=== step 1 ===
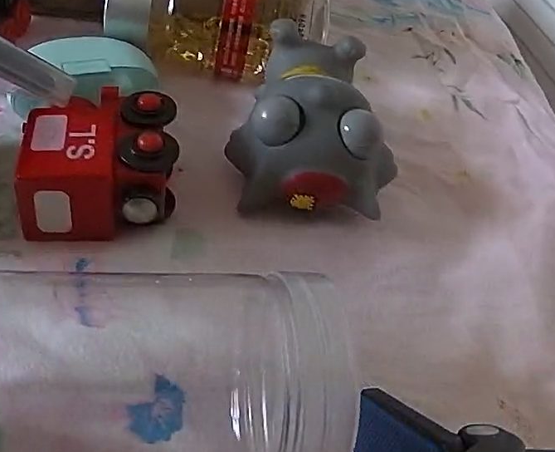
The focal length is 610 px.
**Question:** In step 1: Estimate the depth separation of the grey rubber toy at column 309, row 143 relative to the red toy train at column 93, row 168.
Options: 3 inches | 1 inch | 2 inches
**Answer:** 1 inch

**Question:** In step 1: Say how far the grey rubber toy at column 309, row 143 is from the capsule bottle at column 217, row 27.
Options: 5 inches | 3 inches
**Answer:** 3 inches

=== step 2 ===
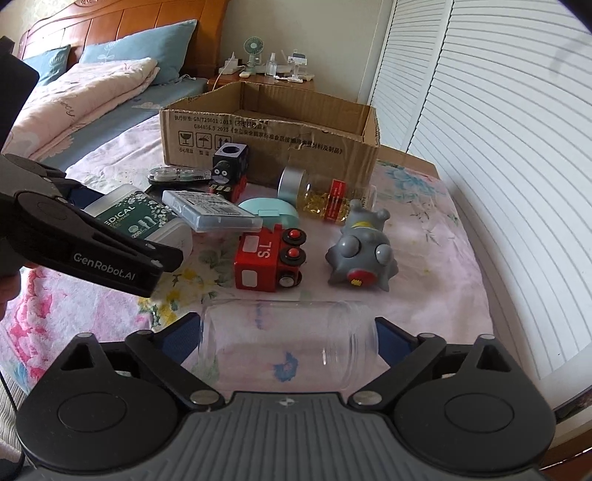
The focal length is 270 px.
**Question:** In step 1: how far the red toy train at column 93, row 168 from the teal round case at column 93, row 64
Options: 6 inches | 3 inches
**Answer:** 3 inches

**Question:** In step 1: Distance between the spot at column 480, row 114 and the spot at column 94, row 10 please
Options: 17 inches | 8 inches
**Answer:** 8 inches

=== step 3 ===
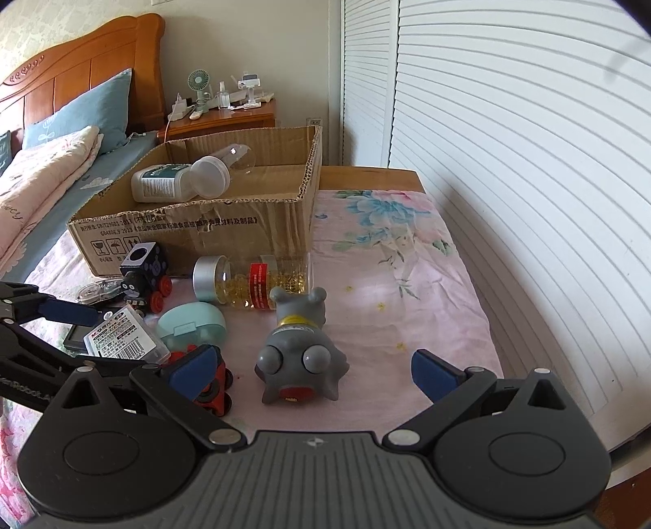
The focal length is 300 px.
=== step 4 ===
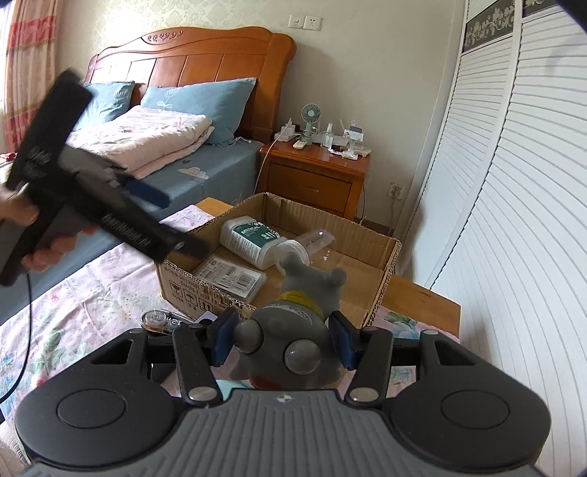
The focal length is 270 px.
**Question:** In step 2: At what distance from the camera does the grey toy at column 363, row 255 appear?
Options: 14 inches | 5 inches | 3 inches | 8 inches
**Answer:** 8 inches

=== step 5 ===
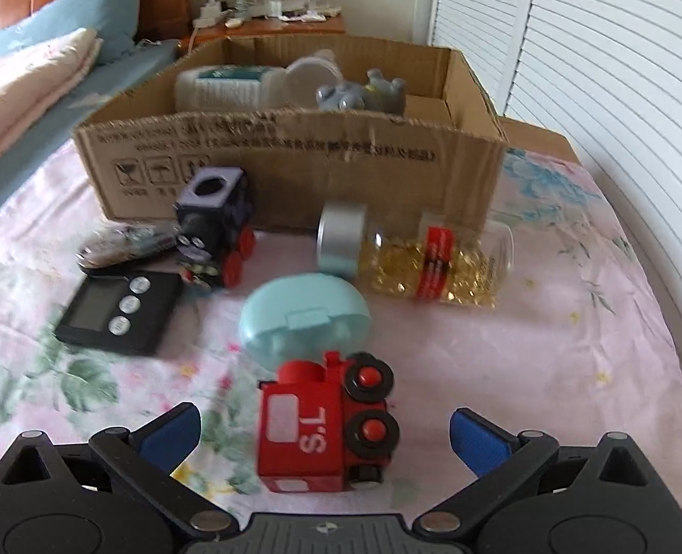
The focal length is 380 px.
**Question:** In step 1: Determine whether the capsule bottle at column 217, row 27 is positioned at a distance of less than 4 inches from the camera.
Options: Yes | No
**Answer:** No

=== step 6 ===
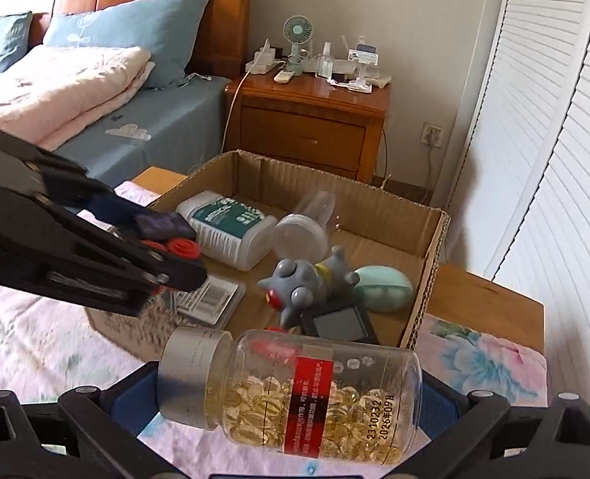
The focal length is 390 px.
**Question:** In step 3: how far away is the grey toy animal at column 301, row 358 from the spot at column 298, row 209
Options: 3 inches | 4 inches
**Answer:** 4 inches

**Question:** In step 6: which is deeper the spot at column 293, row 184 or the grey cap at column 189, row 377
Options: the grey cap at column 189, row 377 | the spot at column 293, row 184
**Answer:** the spot at column 293, row 184

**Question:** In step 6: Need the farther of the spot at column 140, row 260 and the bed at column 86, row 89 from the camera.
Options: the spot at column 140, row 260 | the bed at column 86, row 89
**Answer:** the bed at column 86, row 89

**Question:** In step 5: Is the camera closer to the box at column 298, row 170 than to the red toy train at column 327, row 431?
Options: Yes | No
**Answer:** No

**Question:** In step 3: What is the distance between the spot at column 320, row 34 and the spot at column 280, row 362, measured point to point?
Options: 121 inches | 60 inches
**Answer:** 60 inches

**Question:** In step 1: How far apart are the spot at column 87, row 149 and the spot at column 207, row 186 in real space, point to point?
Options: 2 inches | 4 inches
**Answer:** 2 inches

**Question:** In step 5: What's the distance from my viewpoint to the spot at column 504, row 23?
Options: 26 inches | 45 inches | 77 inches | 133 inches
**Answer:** 26 inches

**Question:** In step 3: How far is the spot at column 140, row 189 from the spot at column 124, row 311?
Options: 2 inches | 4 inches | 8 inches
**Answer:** 8 inches

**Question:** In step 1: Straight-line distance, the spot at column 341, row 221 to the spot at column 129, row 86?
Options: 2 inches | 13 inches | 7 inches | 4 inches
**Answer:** 4 inches

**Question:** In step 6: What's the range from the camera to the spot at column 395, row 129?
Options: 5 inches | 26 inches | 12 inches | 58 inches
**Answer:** 58 inches

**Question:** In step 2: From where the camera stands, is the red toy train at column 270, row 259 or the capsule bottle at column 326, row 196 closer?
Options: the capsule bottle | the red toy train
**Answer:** the red toy train

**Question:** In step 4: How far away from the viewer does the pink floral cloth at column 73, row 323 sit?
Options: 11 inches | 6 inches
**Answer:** 11 inches

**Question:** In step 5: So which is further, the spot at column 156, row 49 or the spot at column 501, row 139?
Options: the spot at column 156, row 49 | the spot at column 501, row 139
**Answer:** the spot at column 156, row 49

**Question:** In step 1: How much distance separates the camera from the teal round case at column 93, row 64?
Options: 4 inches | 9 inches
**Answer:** 9 inches

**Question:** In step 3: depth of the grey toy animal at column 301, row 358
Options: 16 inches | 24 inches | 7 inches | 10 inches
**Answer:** 7 inches

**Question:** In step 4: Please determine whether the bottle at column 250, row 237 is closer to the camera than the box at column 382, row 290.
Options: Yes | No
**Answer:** No

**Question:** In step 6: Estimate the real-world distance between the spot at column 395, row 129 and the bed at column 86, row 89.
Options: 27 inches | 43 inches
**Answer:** 43 inches

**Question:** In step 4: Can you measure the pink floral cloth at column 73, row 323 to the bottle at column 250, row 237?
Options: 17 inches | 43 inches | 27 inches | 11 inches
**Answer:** 11 inches

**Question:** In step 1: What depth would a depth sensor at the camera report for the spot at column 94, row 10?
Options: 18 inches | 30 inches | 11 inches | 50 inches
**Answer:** 11 inches

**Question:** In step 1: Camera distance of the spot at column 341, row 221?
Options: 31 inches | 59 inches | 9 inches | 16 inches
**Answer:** 9 inches

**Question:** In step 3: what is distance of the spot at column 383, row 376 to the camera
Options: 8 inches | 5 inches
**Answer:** 8 inches

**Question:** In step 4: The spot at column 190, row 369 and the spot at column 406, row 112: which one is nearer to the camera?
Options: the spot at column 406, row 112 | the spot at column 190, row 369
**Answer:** the spot at column 190, row 369

